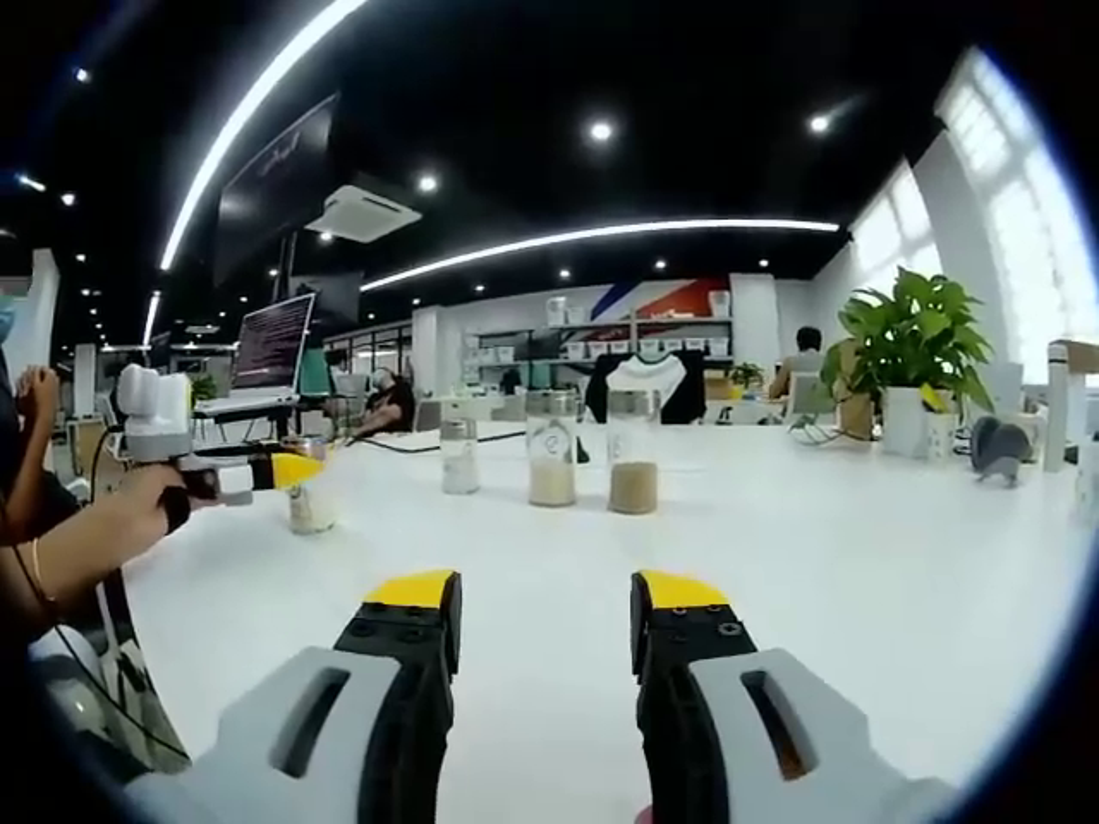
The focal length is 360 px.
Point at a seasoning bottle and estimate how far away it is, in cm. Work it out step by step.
Pixel: (552, 411)
Edge pixels: (528, 448), (576, 448)
Size in the image = 576 - 528 = 48 px
Physical size ~ 5.0 cm
Distance = focal length * physical size / size in the image = 360 * 5.0 / 48 = 37.5 cm
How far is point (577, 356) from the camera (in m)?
5.421
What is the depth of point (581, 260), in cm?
489.2
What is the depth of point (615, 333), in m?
5.194
